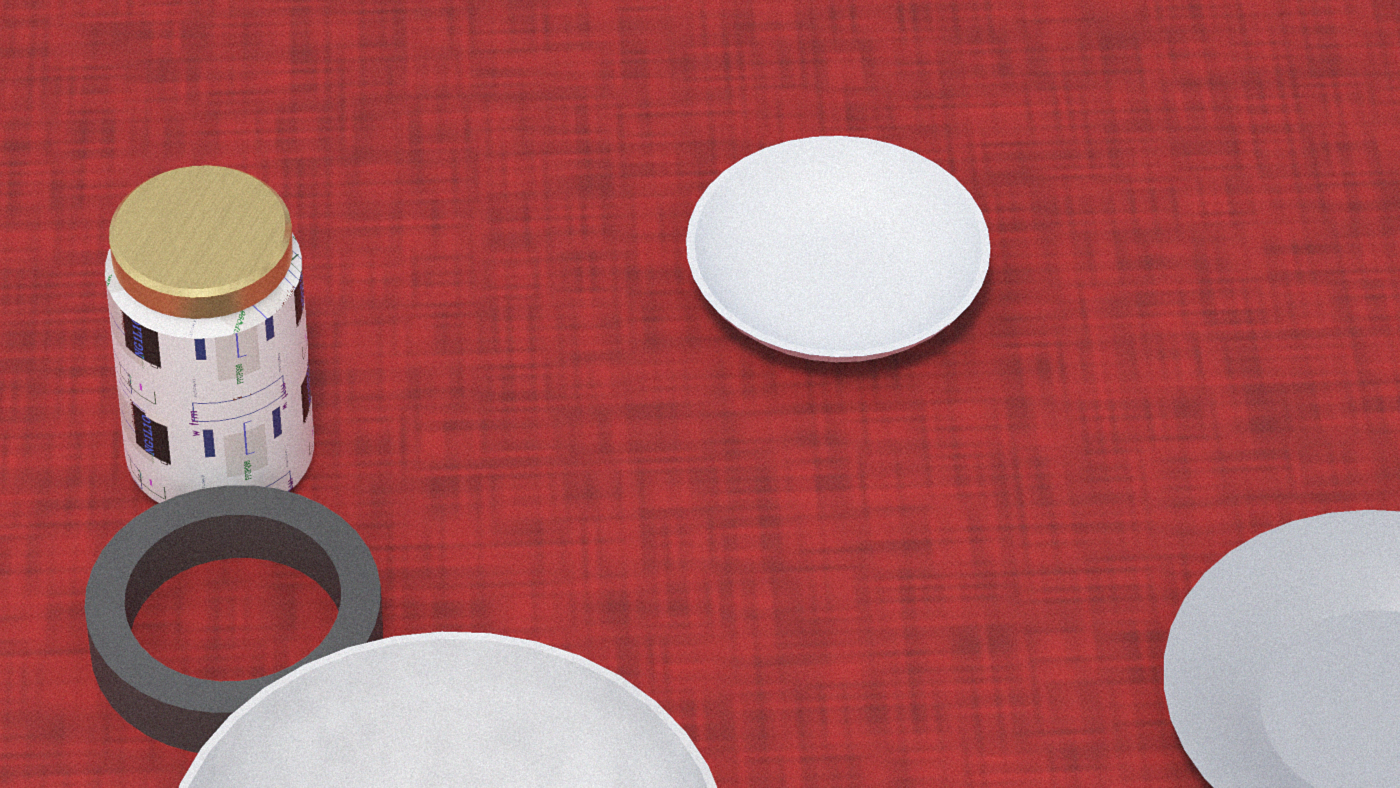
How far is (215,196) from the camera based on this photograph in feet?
6.025

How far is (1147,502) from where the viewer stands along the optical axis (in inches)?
75.05

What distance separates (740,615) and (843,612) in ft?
0.121

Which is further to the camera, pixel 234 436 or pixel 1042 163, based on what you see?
pixel 1042 163

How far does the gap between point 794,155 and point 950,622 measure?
0.218 metres

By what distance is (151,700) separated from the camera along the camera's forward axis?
1813mm

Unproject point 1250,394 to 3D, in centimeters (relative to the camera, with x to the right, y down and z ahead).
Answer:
(20.4, 0.0, 194.2)

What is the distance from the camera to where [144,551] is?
1.855m

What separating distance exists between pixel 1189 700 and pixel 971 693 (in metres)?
0.078

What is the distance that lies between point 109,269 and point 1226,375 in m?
0.419

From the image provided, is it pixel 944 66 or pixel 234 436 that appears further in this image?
pixel 944 66

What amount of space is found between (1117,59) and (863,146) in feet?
0.418

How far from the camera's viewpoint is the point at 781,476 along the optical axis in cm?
191.3

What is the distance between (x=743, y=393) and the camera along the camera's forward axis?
194.0cm

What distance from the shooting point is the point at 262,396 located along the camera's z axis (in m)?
1.851

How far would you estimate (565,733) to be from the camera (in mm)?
1778

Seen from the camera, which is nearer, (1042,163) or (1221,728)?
(1221,728)

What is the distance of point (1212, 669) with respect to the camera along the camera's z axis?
72.40 inches

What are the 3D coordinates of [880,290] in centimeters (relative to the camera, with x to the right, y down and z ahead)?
(6.8, -3.9, 197.0)

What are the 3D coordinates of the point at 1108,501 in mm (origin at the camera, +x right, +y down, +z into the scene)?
(148, 39, 1906)

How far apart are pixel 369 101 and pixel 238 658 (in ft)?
0.920
